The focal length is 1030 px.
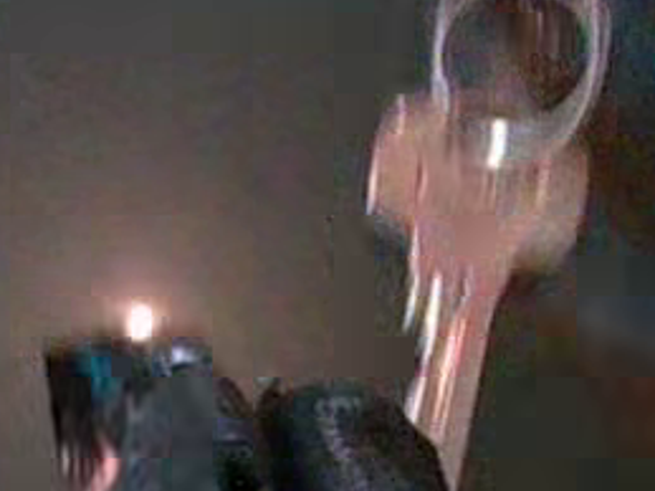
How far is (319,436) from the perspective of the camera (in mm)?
83

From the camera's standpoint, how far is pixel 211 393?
0.278 ft

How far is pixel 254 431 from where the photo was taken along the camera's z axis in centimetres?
8.2

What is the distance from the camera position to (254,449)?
0.257ft
